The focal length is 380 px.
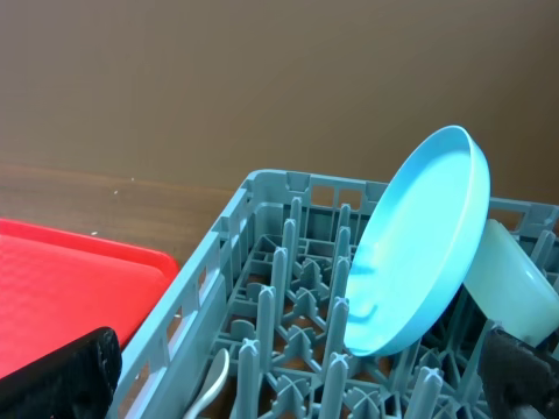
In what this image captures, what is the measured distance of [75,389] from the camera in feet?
0.260

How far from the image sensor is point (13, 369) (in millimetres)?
305

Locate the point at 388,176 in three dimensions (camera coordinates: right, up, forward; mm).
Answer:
(173, 53, 590)

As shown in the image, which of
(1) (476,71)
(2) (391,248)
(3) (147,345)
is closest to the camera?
(3) (147,345)

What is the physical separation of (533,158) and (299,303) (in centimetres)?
44.0

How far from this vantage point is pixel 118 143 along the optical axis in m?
0.640

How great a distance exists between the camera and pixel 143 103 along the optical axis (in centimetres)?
60.3

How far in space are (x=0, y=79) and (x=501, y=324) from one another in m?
0.762

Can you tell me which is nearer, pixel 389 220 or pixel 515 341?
pixel 515 341

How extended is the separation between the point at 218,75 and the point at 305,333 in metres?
0.410

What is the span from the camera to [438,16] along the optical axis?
48.5cm

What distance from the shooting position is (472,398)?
272 mm

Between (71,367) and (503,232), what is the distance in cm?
31.3

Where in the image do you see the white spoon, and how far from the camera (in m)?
[211, 384], 0.275 m

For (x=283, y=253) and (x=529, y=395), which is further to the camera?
(x=283, y=253)

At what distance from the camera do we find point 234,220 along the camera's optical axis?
1.201ft

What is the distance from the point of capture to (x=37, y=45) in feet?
1.942

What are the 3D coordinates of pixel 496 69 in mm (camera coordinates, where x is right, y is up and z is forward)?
(299, 193, 500)
